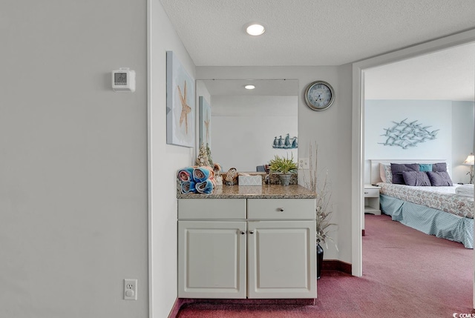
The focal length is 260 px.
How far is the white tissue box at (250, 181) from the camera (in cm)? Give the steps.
Edges: (237, 180), (262, 180)
Actual size: about 24.7 cm
Size in pixels = 262 - 237 = 25 px
Depth = focal length * actual size / size in pixels = 260 * 24.7 / 25 = 256.9 cm
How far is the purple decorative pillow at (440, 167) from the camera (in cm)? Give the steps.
Edges: (432, 168), (446, 167)
Actual size: about 29.8 cm
Size in pixels = sqrt((446 - 432)^2 + (168 - 167)^2) = 14 px
Depth = focal length * actual size / size in pixels = 260 * 29.8 / 14 = 553.4 cm
